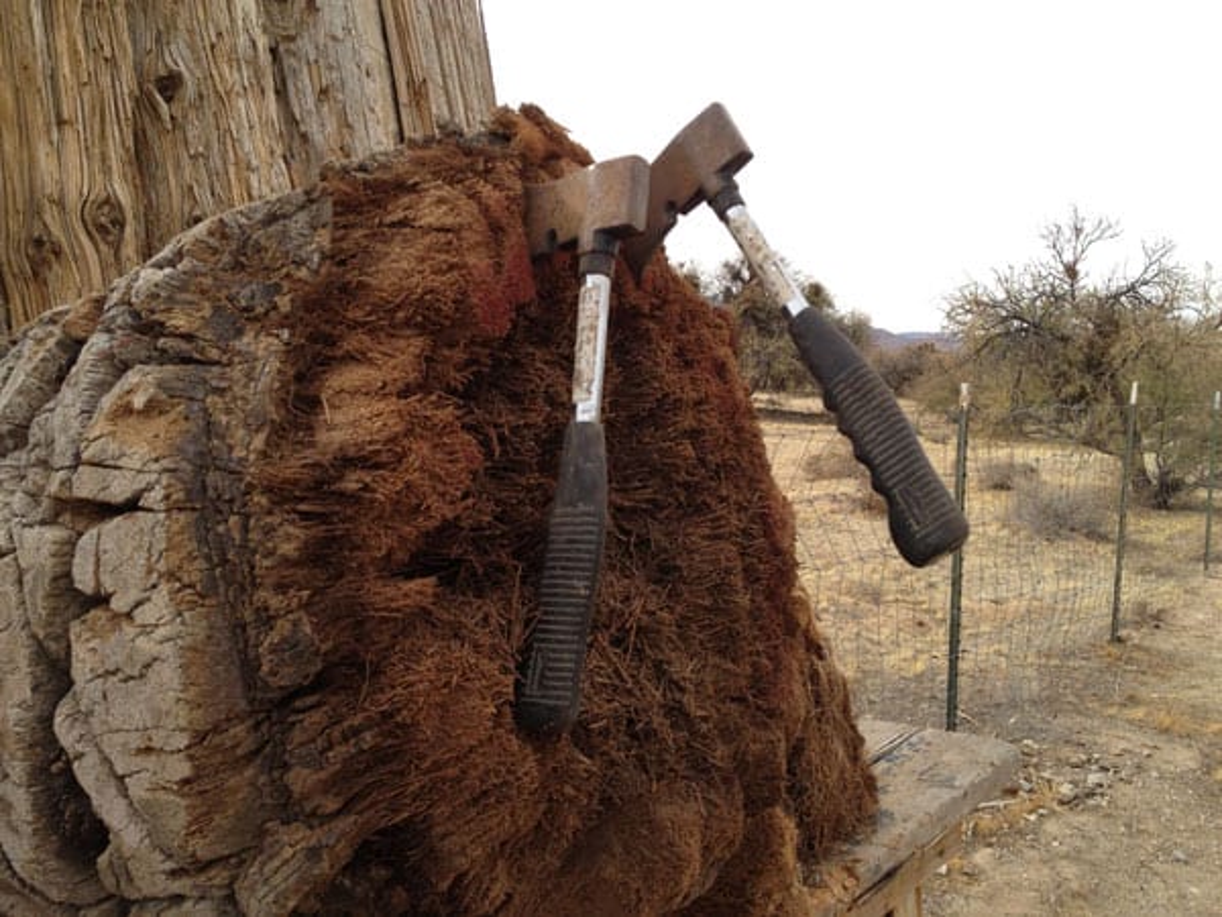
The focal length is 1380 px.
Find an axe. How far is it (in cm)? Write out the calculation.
Location: (583, 451)
Endpoints: (554, 732), (599, 166)
Apparent span = √((599 - 554)² + (732 - 166)²) = 568 px
True span ≈ 32.2 cm
Distance from the camera = focal length × true span / apparent span = 1380 × 32.2 / 568 = 78.2 cm
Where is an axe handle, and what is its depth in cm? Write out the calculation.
Location: (864, 412)
Endpoints: (734, 208), (950, 551)
Apparent span = √((950 - 734)² + (551 - 208)²) = 405 px
True span ≈ 22.9 cm
Distance from the camera = focal length × true span / apparent span = 1380 × 22.9 / 405 = 78.0 cm
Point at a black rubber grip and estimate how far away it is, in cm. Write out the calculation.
Location: (567, 589)
Endpoints: (542, 732), (591, 422)
Apparent span = √((591 - 542)² + (732 - 422)²) = 314 px
True span ≈ 17.7 cm
Distance from the camera = focal length × true span / apparent span = 1380 × 17.7 / 314 = 77.8 cm
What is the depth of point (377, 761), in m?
0.723
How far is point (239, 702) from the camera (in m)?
0.707
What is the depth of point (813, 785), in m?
1.016
